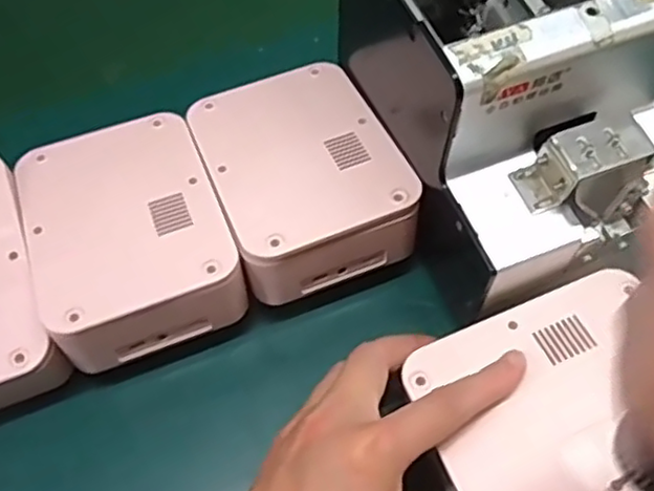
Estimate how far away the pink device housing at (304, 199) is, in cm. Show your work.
Edge pixels: (275, 75), (352, 278)
True size ≈ 12.2 cm
Apparent size = sqrt((352 - 275)^2 + (278 - 75)^2) = 217 px
Focal length ≈ 690 px
Distance from the camera = focal length * true size / apparent size = 690 * 12.2 / 217 = 38.8 cm
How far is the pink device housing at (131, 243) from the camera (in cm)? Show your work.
Edge pixels: (79, 135), (157, 351)
True size ≈ 12.4 cm
Apparent size = sqrt((157 - 79)^2 + (351 - 135)^2) = 230 px
Distance from the camera = focal length * true size / apparent size = 690 * 12.4 / 230 = 37.2 cm
